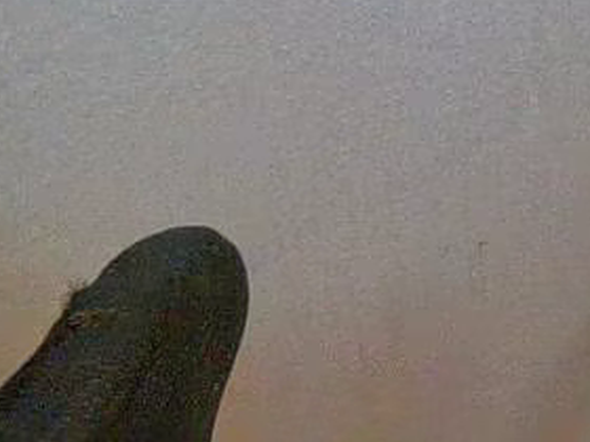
Q1. Based on this photo, what's the distance between the spot at pixel (x=327, y=215) and the spot at pixel (x=473, y=306) in cm? Round it.
A1. 11 cm.

Q2. i need the depth for the spot at pixel (x=473, y=306)
Measure in cm. Round it.
A2. 37 cm.

Q3. Estimate, in the real 3D scene, the distance from the spot at pixel (x=449, y=320) to the spot at pixel (x=527, y=415). Measure in cm. Round it.
A3. 12 cm.

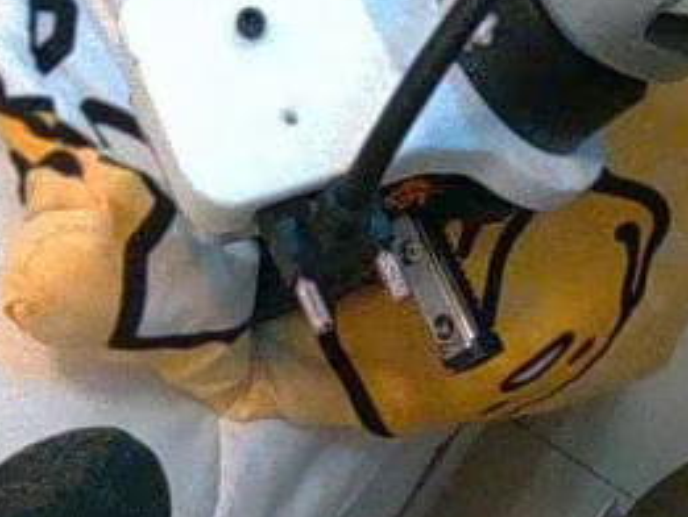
Q4. Based on this photo, what's the distance between the spot at pixel (x=280, y=515) and the spot at pixel (x=286, y=167) in cm? Round it.
A4. 15 cm.

Q5. i need the depth for the spot at pixel (x=286, y=167)
Measure in cm. Round it.
A5. 20 cm.

Q6. Estimate, in the real 3D scene, the distance from the spot at pixel (x=457, y=381) to the spot at pixel (x=546, y=167). Measure in cm. Round it.
A6. 10 cm.

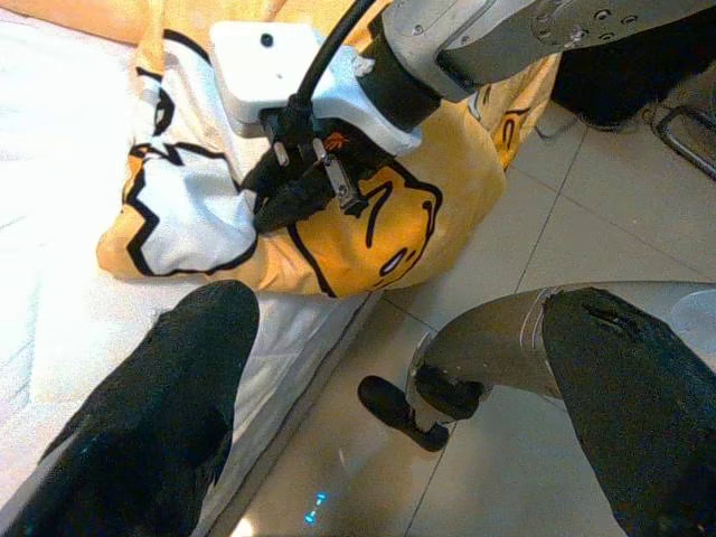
Q7. Based on this photo, what's the distance between the spot at pixel (x=393, y=321) and the spot at pixel (x=294, y=200) in cm? Round it.
A7. 67 cm.

Q8. i need the depth for the spot at pixel (x=373, y=25)
Measure in cm. Round it.
A8. 23 cm.

Q9. Estimate, in the real 3D scene, the distance from the spot at pixel (x=41, y=316) to the spot at pixel (x=373, y=25). Measure in cm. Round it.
A9. 23 cm.

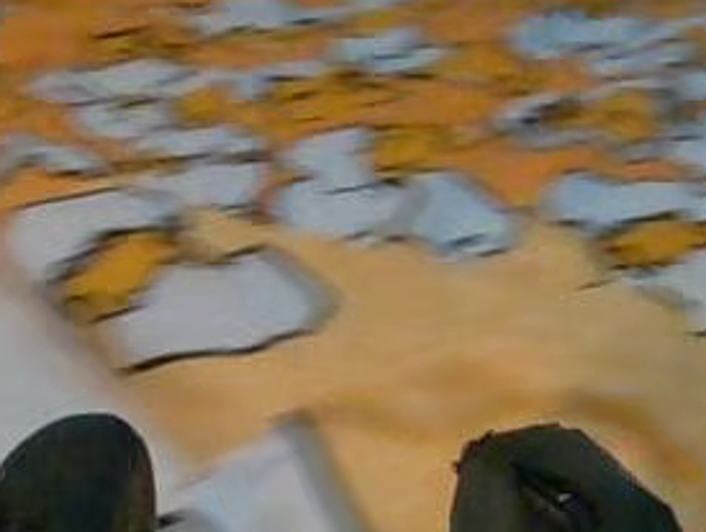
Q10. Based on this photo, what's the distance between the spot at pixel (x=458, y=517) and the spot at pixel (x=532, y=260) in cm? Round it.
A10. 55 cm.

Q11. i need the depth for the spot at pixel (x=396, y=109)
Measure in cm. Round it.
A11. 93 cm.

Q12. Estimate, in the real 3D scene, the distance from the spot at pixel (x=260, y=350) to the spot at pixel (x=232, y=258). Measure in cm. Round it.
A12. 11 cm.

